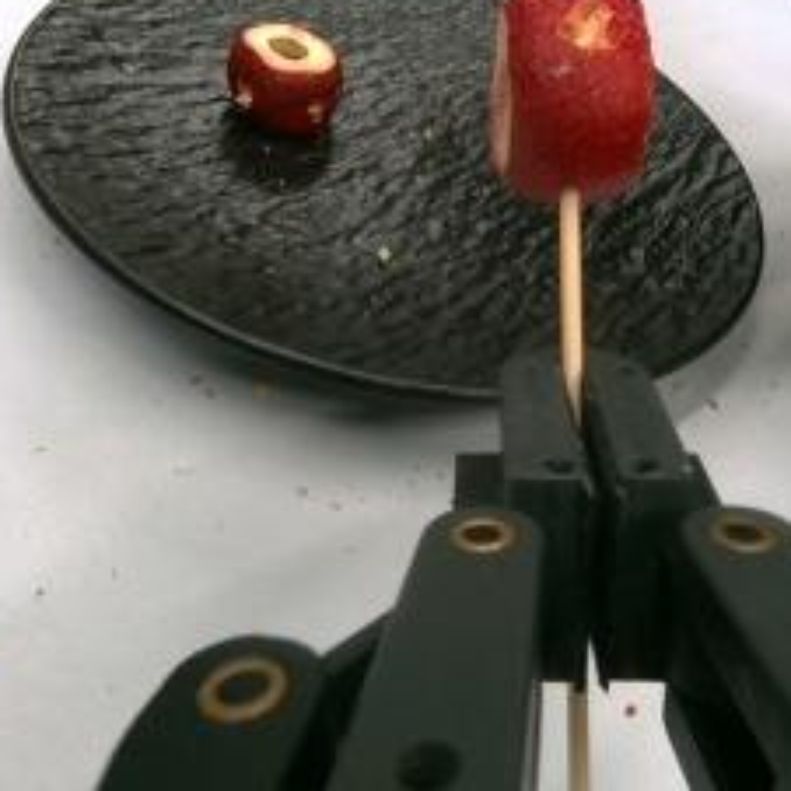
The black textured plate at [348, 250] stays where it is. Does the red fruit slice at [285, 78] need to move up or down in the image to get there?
down
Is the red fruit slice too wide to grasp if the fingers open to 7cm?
no
